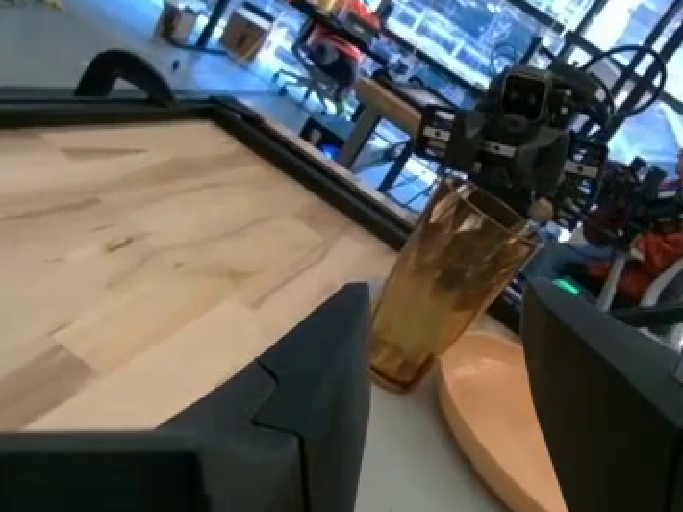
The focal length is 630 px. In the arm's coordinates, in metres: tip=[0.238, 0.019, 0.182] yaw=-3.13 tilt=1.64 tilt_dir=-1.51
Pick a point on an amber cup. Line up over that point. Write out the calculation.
Amber cup: at (470, 245)
Spot straight below the gripper: below the picture
Error right in the picture ≈ 0.097 m
Error up in the picture ≈ 0.332 m
Picture right, in the arm's axes = (cos(yaw), sin(yaw)) = (cos(-3.13), sin(-3.13)) = (-1.000, -0.012)
Picture up, in the arm's axes = (-sin(yaw), cos(yaw)) = (0.012, -1.000)
Move = error right × picture right + error up × picture up = 0.097 × (-1.000, -0.012) + 0.332 × (0.012, -1.000) = (-0.093, -0.333) m
New position = tip + move = (0.238, 0.019) + (-0.093, -0.333) = (0.145, -0.314) m
Length of the move = √((-0.093)² + (-0.333)²) = 0.346 m
Already lined up (within 0.02 m)? 0.346 ≥ 0.02, so no
